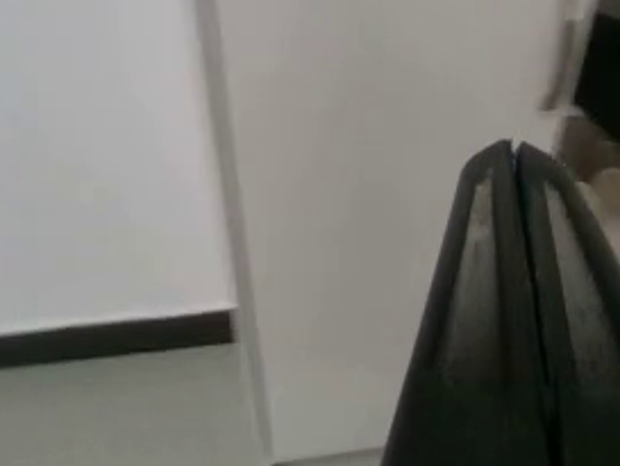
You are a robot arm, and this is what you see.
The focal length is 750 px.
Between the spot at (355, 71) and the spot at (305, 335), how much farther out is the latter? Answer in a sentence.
Depth difference is 16.0 centimeters.
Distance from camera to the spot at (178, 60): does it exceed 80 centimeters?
No
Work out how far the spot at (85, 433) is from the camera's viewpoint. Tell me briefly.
86.2 centimeters or so.
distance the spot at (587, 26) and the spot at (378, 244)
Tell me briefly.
19.3 centimeters or so.
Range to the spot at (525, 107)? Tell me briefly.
Around 42.2 centimeters.
